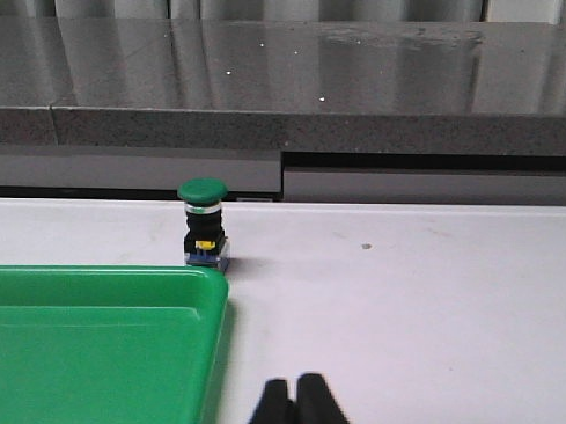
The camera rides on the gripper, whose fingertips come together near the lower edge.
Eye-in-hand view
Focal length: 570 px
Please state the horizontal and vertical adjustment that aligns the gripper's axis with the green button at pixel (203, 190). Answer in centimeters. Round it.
7 centimeters to the left, 3 centimeters down
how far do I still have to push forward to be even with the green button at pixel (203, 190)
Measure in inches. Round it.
13 inches
